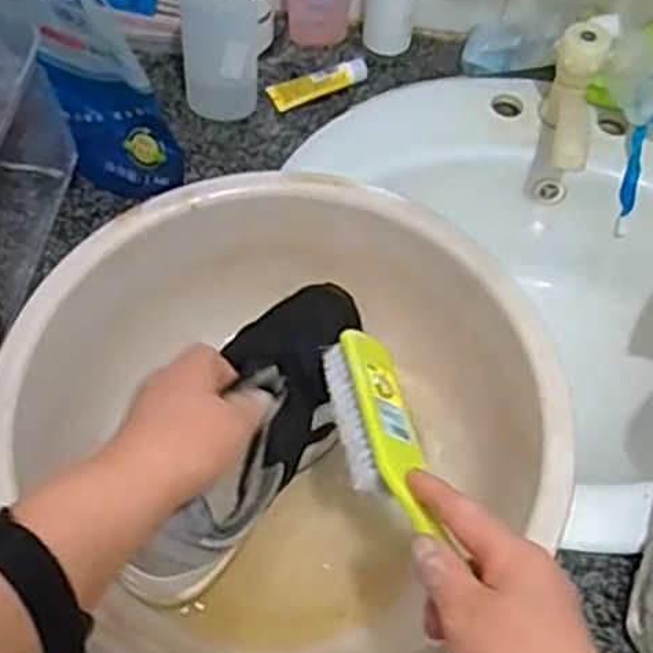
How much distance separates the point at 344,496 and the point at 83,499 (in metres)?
0.264

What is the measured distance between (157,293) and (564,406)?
0.272 meters

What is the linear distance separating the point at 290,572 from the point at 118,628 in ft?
0.371

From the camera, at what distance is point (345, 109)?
0.810 meters

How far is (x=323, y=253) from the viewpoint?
23.72 inches

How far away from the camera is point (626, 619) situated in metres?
0.575

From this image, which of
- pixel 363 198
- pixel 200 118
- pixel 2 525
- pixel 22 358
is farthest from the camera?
pixel 200 118

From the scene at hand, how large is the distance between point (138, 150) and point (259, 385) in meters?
0.289

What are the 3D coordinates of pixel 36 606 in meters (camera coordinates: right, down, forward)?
(-0.115, 0.111, 0.346)

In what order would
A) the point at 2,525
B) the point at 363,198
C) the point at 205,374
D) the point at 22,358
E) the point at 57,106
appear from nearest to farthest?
1. the point at 2,525
2. the point at 205,374
3. the point at 22,358
4. the point at 363,198
5. the point at 57,106

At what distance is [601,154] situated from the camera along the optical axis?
0.812m

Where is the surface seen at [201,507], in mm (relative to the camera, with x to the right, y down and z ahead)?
(-72, 104, 505)

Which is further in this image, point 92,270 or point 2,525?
point 92,270

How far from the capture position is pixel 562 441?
502 mm

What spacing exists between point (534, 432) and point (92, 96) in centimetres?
42.9

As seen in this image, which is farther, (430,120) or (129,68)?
(430,120)

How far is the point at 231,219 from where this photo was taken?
1.928 feet

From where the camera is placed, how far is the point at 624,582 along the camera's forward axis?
592mm

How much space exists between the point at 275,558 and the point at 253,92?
1.358 feet

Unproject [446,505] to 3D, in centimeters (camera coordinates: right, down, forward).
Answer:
(5.8, 8.7, 42.8)

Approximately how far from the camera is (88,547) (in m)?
0.364

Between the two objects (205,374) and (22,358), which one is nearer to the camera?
(205,374)

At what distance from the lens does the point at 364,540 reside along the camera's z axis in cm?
58.3
